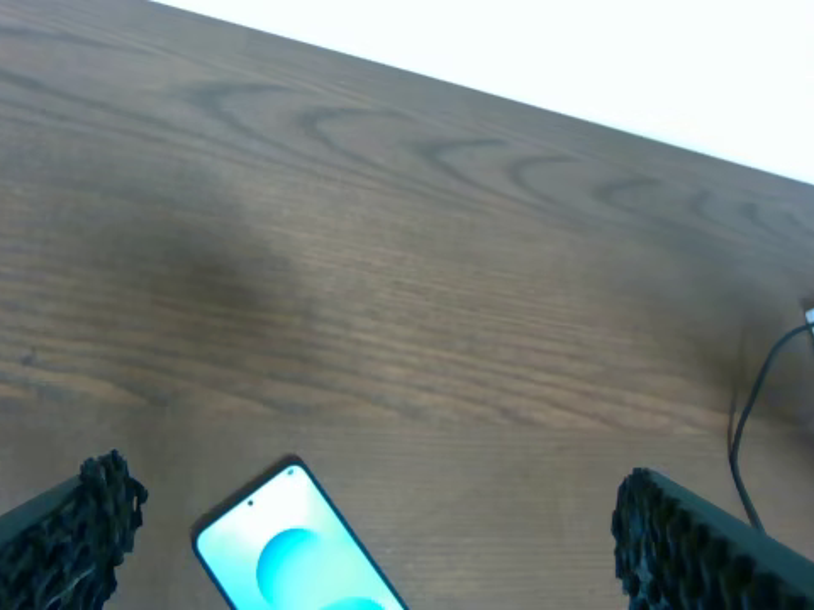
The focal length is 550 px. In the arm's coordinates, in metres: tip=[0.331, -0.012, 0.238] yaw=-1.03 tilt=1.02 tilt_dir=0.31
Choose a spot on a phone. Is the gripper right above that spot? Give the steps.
Phone: at (287, 560)
Where the gripper would land: (216, 577)
Gap right in the picture ≈ 0.038 m
Gap up in the picture ≈ 0.010 m
Picture right, in the arm's axes = (cos(yaw), sin(yaw)) = (cos(-1.03), sin(-1.03)) = (0.515, -0.857)
Picture up, in the arm's axes = (-sin(yaw), cos(yaw)) = (0.857, 0.515)
Move = gap right × picture right + gap up × picture up = 0.038 × (0.515, -0.857) + 0.010 × (0.857, 0.515) = (0.028, -0.027) m
New position = tip + move = (0.331, -0.012) + (0.028, -0.027) = (0.359, -0.039) m
Distance to move = √(0.028² + (-0.027)²) = 0.039 m
Lined up (within 0.02 m)? 0.039 ≥ 0.02, so no
